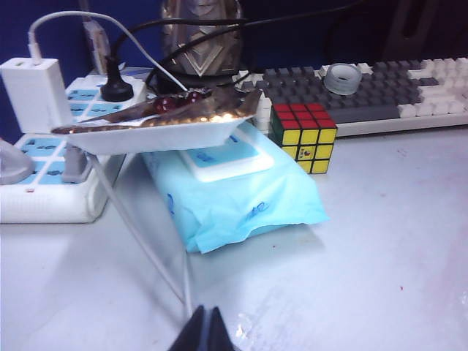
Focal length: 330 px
Operator: the depth at the power strip located at x=51, y=168? No need to be exact.
Robot: 30 centimeters or so.
Operator: Lateral offset, tool tip to the power strip located at x=51, y=168? No need to be exact.
Robot: Probably 16 centimeters to the left.
